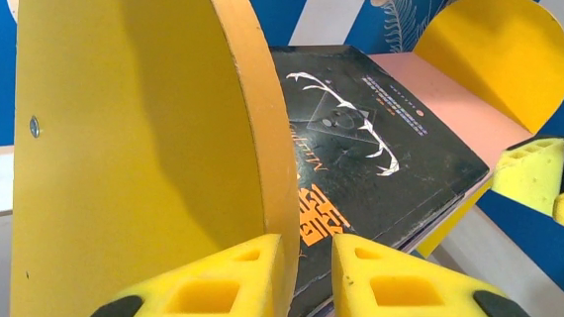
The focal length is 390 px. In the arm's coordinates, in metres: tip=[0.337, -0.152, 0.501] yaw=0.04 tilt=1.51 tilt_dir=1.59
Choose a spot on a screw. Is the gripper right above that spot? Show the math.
Screw: at (35, 128)
Going straight down, the gripper lands at: (305, 255)
Gap right in the image ≈ -0.119 m
Gap up in the image ≈ 0.103 m
Image right, in the arm's axes = (cos(yaw), sin(yaw)) = (cos(0.04), sin(0.04)) = (0.999, 0.040)
Image up, in the arm's axes = (-sin(yaw), cos(yaw)) = (-0.040, 0.999)
Move = gap right × image right + gap up × image up = -0.119 × (0.999, 0.040) + 0.103 × (-0.040, 0.999) = (-0.123, 0.098) m
Goal = tip + move = (0.337, -0.152) + (-0.123, 0.098) = (0.214, -0.054) m
Distance to move = √((-0.123)² + 0.098²) = 0.157 m
Lined up (within 0.02 m)? 0.157 ≥ 0.02, so no
